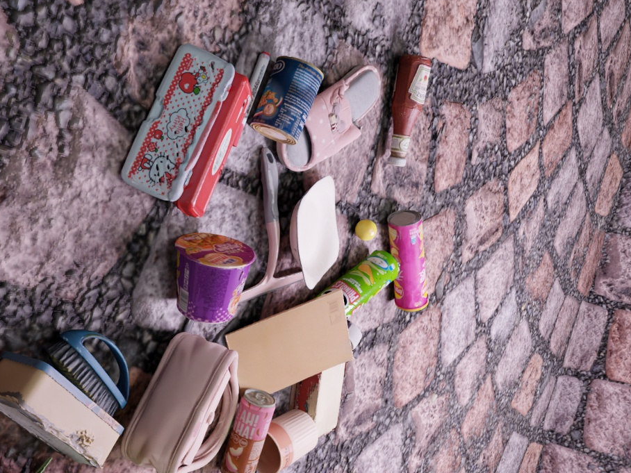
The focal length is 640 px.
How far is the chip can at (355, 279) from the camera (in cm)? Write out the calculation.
Opposite edges: (344, 306), (398, 263)
Physical span across the line of sight ≈ 12.9 cm
Apparent span = sqrt((398 - 344)^2 + (306 - 263)^2) = 69 px
Depth = focal length * physical span / apparent span = 640 * 12.9 / 69 = 119.7 cm
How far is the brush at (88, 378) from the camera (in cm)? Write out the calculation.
Opposite edges: (59, 335), (128, 395)
Physical span across the line of sight ≈ 11.5 cm
Apparent span = sqrt((128 - 59)^2 + (395 - 335)^2) = 91 px
Depth = focal length * physical span / apparent span = 640 * 11.5 / 91 = 80.9 cm
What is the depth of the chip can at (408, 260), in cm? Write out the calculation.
Opposite edges: (403, 210), (412, 311)
Physical span across the line of sight ≈ 21.1 cm
Apparent span = sqrt((412 - 403)^2 + (311 - 210)^2) = 101 px
Depth = focal length * physical span / apparent span = 640 * 21.1 / 101 = 133.7 cm
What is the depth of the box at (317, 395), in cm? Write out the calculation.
Opposite edges: (328, 368), (319, 435)
Physical span across the line of sight ≈ 12.5 cm
Apparent span = sqrt((328 - 319)^2 + (435 - 368)^2) = 68 px
Depth = focal length * physical span / apparent span = 640 * 12.5 / 68 = 117.6 cm
